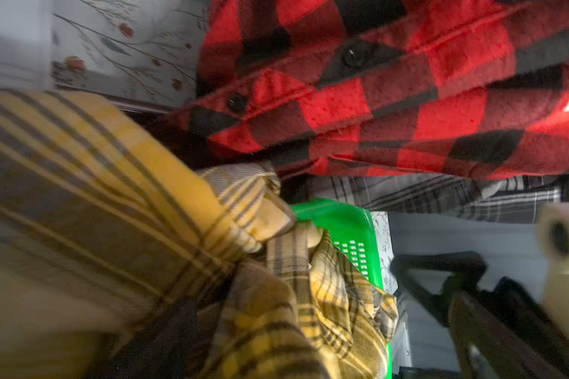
The gripper tips — how far from the yellow plaid shirt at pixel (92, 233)? Measure in m. Round it.
0.09
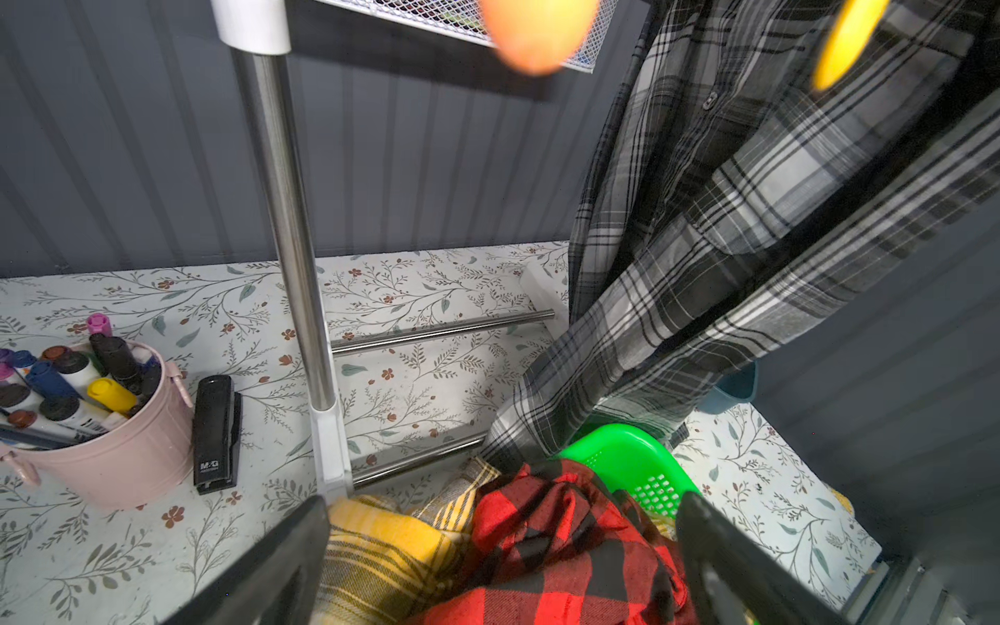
The gripper tips — how far from the black stapler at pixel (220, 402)? Measure in m. Round it.
0.38
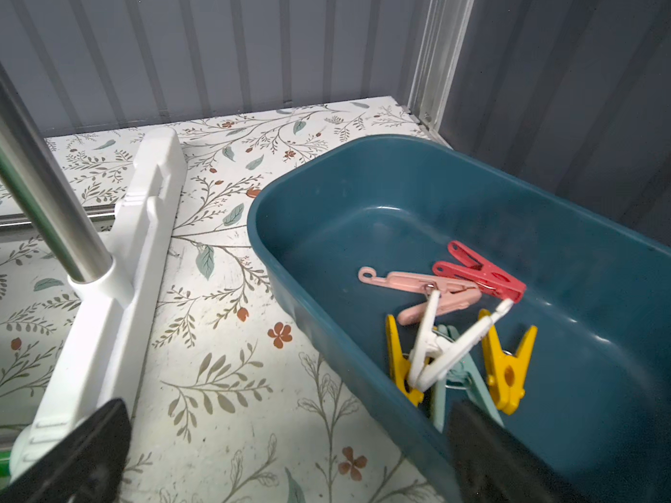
The gripper tips — how far from the blue bin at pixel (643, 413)? Measure in m. Round it.
0.20
